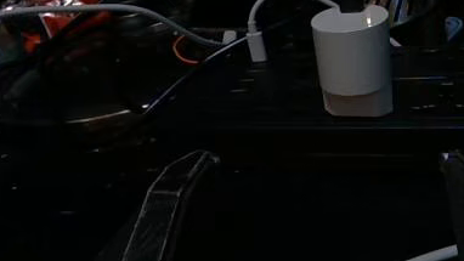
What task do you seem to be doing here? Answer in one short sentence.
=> I seem to be handling a white charger on a cluttered dark surface.
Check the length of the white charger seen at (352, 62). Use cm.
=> 5.0 cm
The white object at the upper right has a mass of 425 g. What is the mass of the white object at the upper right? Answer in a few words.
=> 425 g
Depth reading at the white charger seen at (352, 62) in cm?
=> 21.6 cm
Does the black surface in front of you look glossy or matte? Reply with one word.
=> Glossy
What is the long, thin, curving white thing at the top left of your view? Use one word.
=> Cable
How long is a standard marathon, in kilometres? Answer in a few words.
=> About 42.2 kilometres
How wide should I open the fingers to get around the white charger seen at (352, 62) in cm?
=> 3.4 cm
